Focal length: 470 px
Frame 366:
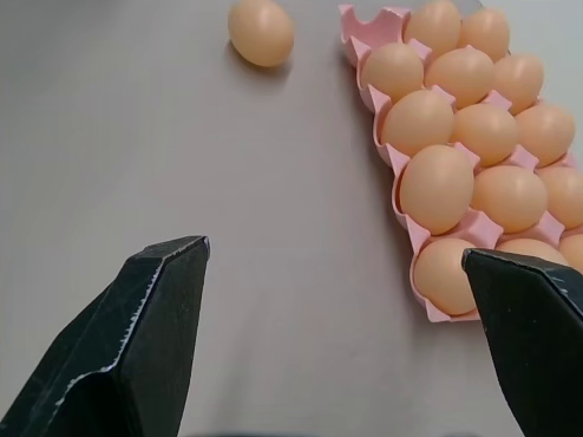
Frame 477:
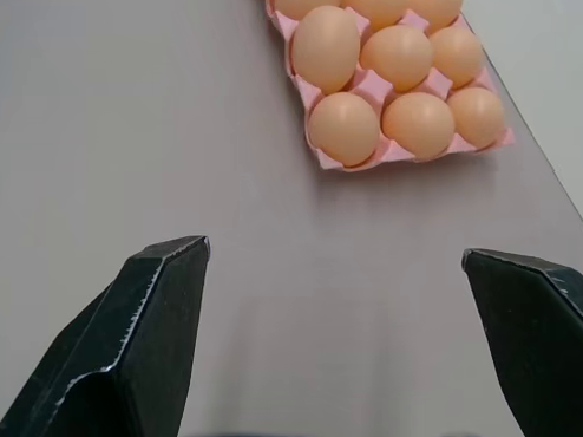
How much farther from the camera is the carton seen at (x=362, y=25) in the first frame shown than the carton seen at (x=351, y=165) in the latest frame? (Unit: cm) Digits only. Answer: 8
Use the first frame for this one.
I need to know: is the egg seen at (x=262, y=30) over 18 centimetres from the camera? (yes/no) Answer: yes
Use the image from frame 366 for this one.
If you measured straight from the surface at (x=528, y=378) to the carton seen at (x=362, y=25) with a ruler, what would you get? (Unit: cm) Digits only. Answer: 31
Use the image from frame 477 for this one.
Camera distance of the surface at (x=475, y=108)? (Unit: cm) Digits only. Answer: 27
